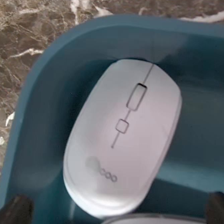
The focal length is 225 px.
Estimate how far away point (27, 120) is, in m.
0.11
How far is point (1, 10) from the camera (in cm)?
19.5
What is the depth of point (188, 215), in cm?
14.7
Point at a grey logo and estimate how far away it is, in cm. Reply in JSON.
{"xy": [93, 165], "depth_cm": 13.1}
